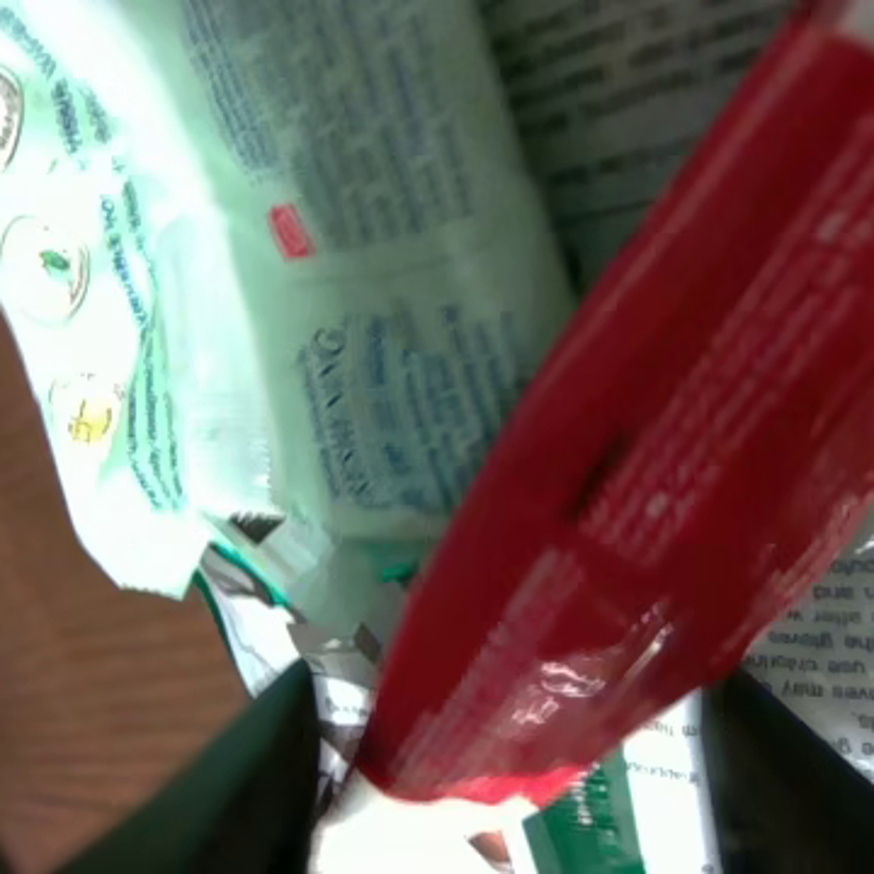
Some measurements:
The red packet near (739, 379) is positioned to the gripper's right.
